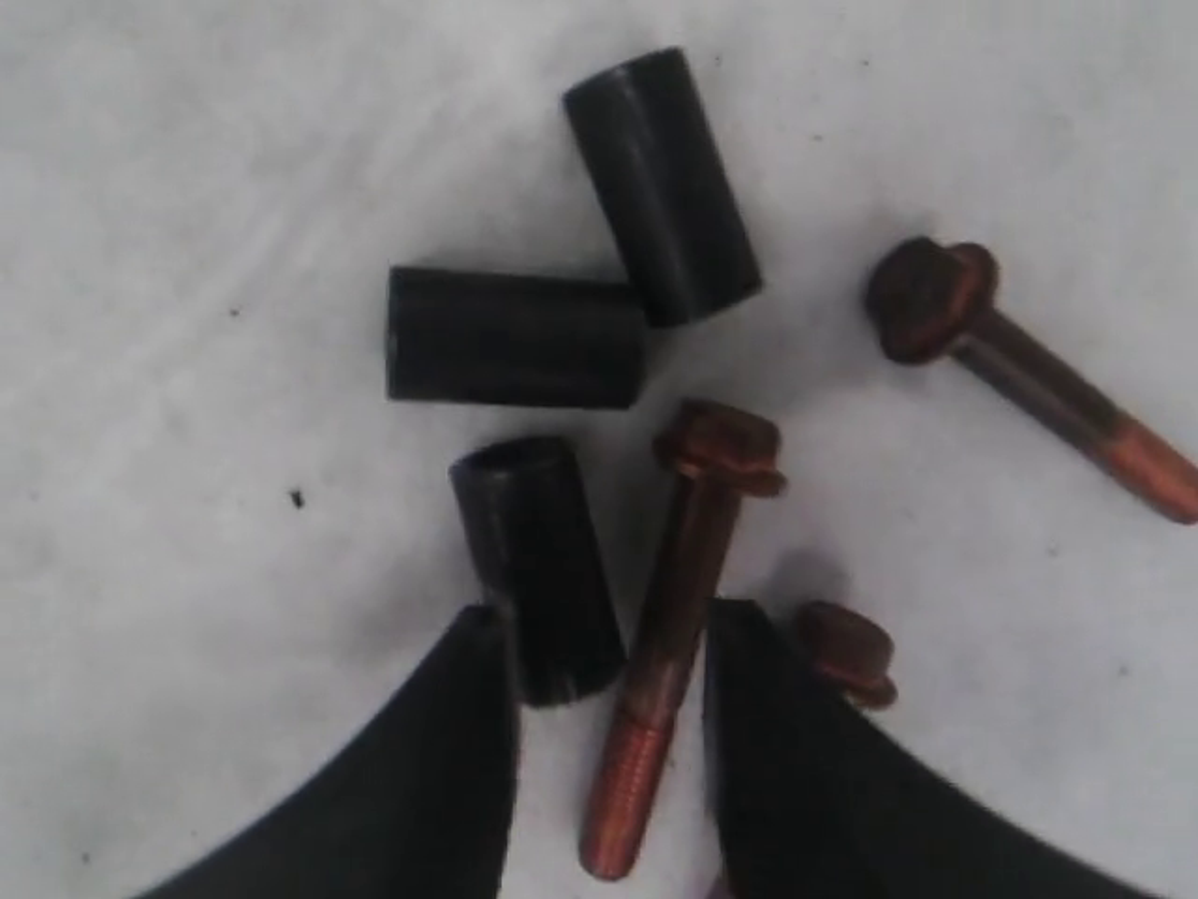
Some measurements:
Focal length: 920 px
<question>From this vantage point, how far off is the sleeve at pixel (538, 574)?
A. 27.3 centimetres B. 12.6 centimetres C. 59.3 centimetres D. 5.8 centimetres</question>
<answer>B. 12.6 centimetres</answer>
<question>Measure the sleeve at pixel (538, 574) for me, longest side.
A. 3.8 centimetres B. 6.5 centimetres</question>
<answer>A. 3.8 centimetres</answer>
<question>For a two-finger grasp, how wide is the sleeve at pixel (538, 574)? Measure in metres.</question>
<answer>0.017 metres</answer>
